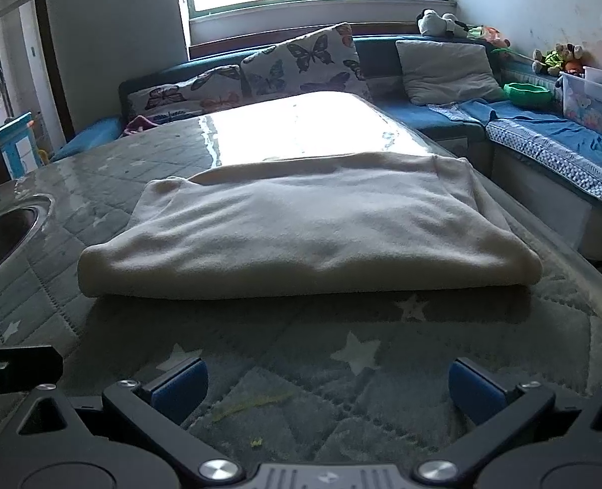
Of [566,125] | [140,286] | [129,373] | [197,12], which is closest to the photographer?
[129,373]

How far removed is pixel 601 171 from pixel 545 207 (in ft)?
1.018

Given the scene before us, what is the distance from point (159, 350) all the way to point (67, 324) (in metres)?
0.089

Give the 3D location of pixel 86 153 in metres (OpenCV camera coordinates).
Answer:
(-0.416, -0.181, 0.620)

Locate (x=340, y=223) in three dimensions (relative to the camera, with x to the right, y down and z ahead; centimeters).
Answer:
(2.3, -1.3, 22.0)

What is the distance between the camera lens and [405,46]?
6.103ft

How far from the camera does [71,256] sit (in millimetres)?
289

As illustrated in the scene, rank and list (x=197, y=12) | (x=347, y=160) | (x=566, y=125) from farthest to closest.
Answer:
(x=197, y=12), (x=566, y=125), (x=347, y=160)

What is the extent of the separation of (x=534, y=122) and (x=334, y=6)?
1735 mm

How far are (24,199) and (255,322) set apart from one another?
1.727ft

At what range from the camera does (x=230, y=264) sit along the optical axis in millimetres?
205

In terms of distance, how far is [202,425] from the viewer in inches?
5.67

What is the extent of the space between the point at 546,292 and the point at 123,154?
0.581m

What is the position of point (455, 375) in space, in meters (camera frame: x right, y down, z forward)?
(0.058, 0.049, 0.126)

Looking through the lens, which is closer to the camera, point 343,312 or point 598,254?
point 343,312

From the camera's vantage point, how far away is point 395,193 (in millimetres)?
248

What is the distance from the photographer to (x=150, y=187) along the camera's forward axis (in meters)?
0.303

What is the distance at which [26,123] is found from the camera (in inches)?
103.74

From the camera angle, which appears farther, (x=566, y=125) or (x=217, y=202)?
(x=566, y=125)

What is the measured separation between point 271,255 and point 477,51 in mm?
2291

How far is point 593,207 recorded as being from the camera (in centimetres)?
99.3

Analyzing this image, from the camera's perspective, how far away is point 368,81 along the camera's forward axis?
1948 millimetres

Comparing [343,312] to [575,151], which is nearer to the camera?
[343,312]
